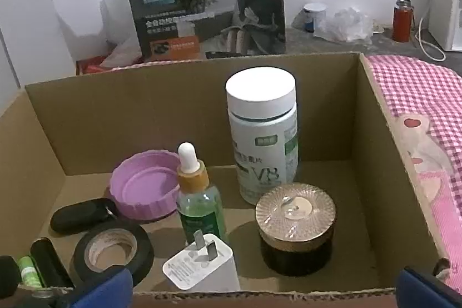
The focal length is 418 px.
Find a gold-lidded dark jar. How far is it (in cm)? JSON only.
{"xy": [295, 231], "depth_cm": 27.9}
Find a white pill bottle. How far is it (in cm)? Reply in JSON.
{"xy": [263, 133], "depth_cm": 30.3}
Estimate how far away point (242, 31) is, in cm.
117.2
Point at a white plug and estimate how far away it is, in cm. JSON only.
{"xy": [201, 270], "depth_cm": 25.2}
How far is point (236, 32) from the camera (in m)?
1.170
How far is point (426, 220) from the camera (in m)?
0.187
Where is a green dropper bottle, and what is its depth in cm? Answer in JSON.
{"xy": [197, 202], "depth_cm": 28.3}
